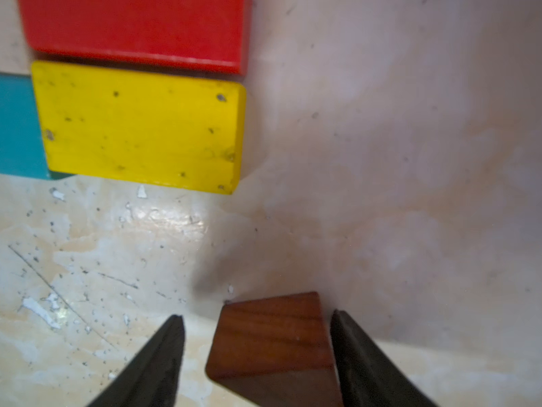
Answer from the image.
**Question:** What depth does the camera see the brown triangle near (270, 345) at? Roughly is fine.
**Answer:** About 8 cm.

**Question:** For this image, determine the depth of point (402, 251). Roughly is fine.
**Answer:** About 9 cm.

**Question:** How far is point (316, 329) located from point (402, 251)? Roughly is fine.
**Answer:** About 4 cm.

**Question:** How do point (160, 319) and point (316, 329) compare, which is closer to the camera?
**Answer:** Point (316, 329).

**Question:** How far back from the lens is point (389, 202)? Roughly is fine.
**Answer:** About 9 cm.

**Question:** What depth would a depth sensor at the camera report for point (366, 135)? Roughly is fine.
**Answer:** About 8 cm.

**Question:** Let me know the depth of point (363, 291). Roughly is fine.
**Answer:** About 10 cm.

**Question:** what depth is point (509, 291) at
Roughly is fine.
**Answer:** About 10 cm.

